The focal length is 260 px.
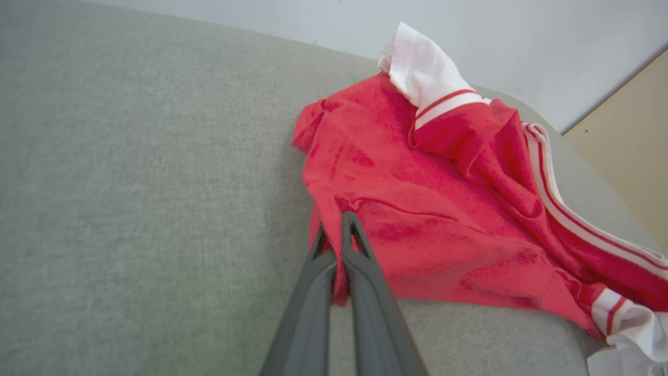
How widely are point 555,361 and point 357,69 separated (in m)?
0.311

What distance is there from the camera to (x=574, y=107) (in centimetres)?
110.5

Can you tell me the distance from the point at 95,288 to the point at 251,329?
6.5cm

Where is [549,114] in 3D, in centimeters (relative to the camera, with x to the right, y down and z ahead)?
(94.6, -28.8, 110.1)

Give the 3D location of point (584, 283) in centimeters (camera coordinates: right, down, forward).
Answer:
(18.6, 7.7, 18.3)

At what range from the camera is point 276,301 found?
11.9 centimetres

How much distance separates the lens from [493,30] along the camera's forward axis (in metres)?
0.698

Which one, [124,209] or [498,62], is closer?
[124,209]

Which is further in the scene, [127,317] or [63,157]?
[63,157]

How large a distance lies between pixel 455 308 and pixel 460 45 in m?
0.770

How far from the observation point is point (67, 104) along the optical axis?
5.69 inches

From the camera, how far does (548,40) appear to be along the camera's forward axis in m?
0.783

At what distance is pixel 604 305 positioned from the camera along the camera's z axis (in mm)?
166

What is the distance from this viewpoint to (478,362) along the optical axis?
14.0cm

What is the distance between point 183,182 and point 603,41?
1.321m

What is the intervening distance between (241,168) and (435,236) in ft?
0.389

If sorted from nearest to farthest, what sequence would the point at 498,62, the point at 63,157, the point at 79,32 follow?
the point at 63,157, the point at 79,32, the point at 498,62

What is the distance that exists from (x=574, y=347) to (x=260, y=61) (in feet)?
1.117

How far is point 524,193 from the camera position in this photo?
7.99 inches

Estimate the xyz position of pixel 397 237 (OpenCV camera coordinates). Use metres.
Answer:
(0.034, 0.031, 0.138)

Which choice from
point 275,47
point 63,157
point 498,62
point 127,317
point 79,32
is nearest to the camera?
point 127,317

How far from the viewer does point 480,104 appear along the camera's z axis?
0.189 meters

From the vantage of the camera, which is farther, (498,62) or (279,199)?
(498,62)
